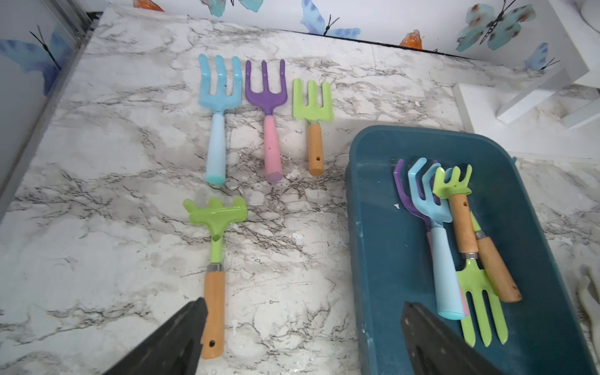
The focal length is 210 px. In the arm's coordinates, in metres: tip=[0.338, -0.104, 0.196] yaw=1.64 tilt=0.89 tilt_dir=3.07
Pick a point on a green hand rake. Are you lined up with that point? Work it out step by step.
Green hand rake: at (215, 260)
Going straight down, the gripper lands at: (278, 296)
Offset right in the image: about -0.079 m
Offset up in the image: about 0.039 m
Image right, in the arm's axes = (cos(yaw), sin(yaw)) = (cos(1.64), sin(1.64)) = (-0.069, 0.998)
Image up, in the arm's axes = (-sin(yaw), cos(yaw)) = (-0.998, -0.069)
Move = offset right * image right + offset up * image up = -0.079 * (-0.069, 0.998) + 0.039 * (-0.998, -0.069) = (-0.033, -0.082) m
Goal = tip + move = (0.338, -0.104) + (-0.033, -0.082) = (0.305, -0.186) m
Distance to move = sqrt((-0.033)^2 + (-0.082)^2) = 0.088 m
Lined up (within 0.02 m)? 0.088 >= 0.02, so no
